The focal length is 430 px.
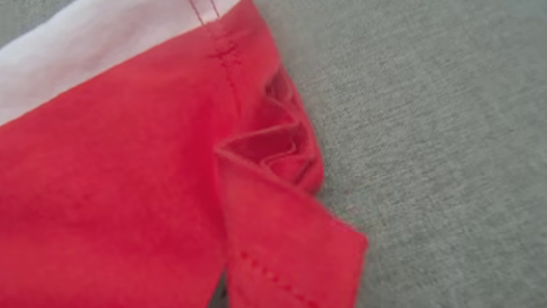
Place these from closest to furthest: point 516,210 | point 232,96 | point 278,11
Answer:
point 516,210
point 232,96
point 278,11

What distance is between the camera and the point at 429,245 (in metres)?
0.096

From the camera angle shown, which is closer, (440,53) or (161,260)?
(161,260)

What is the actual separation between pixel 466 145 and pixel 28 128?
0.388ft

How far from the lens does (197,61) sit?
121mm

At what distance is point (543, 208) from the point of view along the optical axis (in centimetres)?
9.4

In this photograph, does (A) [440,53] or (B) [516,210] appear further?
(A) [440,53]

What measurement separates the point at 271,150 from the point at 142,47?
48 mm

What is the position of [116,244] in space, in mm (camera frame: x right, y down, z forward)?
(-39, 23, 106)

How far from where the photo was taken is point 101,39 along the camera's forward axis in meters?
0.123

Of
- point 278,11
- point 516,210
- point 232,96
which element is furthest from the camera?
point 278,11

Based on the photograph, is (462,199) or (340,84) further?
(340,84)

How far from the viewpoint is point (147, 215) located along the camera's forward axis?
0.107 m

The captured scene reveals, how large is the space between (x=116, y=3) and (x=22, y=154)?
1.95 inches

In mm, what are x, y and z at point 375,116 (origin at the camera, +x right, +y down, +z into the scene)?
(27, -10, 117)

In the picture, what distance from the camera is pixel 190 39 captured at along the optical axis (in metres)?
0.124

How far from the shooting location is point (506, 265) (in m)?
0.090

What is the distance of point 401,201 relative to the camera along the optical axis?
0.103m

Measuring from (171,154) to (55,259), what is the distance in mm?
40

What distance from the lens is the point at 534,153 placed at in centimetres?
10.1

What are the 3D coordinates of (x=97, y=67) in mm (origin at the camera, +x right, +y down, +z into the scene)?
(-50, -24, 124)

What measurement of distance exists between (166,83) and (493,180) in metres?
0.086

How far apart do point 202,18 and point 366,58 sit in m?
0.048
